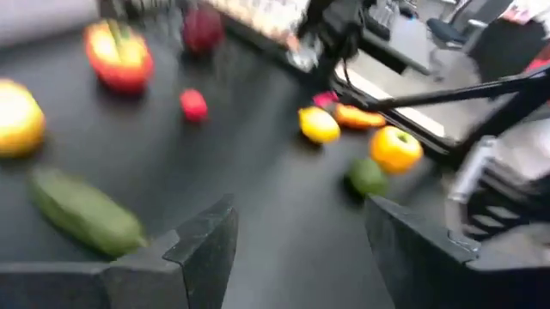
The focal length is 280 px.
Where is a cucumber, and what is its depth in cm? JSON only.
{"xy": [73, 204], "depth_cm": 25.6}
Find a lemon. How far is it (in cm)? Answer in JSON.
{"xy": [320, 127], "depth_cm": 48.2}
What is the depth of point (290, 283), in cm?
31.2
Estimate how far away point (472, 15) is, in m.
4.272
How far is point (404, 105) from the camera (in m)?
0.612
